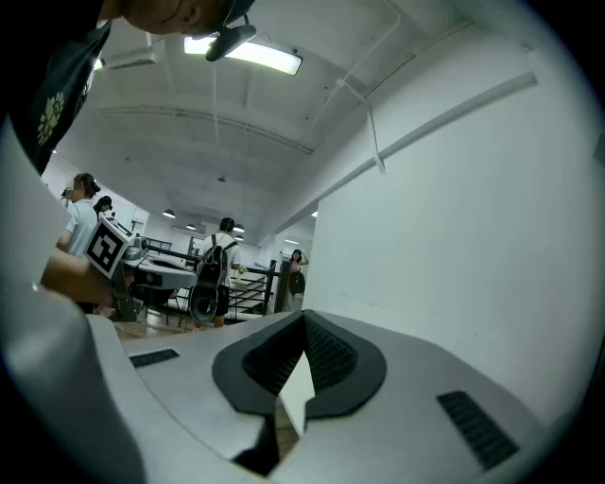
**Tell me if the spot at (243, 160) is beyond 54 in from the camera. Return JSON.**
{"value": true}

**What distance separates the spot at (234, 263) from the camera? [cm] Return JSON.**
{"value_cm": 177.3}

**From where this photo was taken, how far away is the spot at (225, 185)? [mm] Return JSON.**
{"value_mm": 4343}

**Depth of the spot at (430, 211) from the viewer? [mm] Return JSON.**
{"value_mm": 612}

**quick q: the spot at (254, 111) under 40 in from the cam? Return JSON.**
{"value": false}

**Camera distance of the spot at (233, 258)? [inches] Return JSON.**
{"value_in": 68.5}

